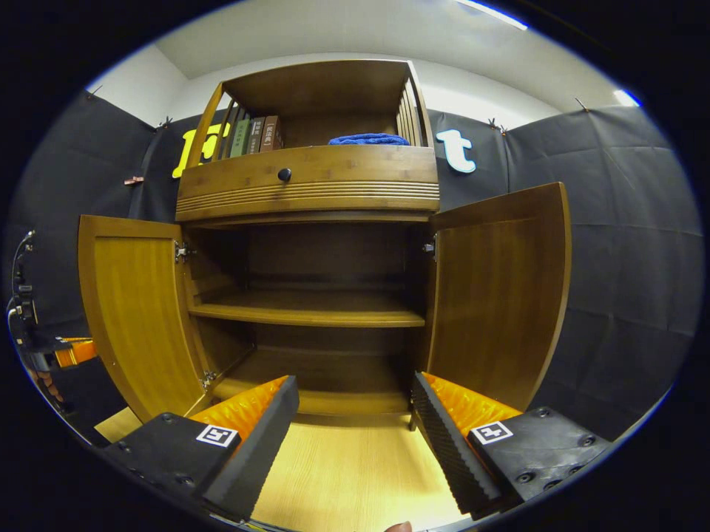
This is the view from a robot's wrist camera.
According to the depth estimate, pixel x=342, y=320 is 46 cm from the camera.
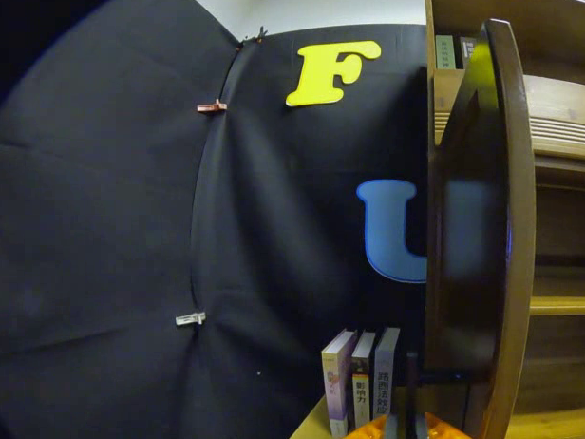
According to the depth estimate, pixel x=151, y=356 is 70 cm from the camera.
